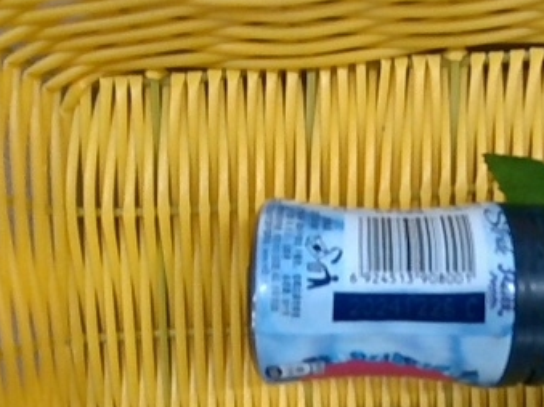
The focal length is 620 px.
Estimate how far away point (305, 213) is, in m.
0.151
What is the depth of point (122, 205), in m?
0.185
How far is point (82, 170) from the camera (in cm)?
18.4
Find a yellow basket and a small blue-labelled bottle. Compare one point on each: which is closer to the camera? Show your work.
Yellow basket: at (76, 92), depth ~ 18.0 cm
Small blue-labelled bottle: at (467, 294), depth ~ 14.1 cm
Comparison: 14.1 < 18.0
Closer to the camera: small blue-labelled bottle
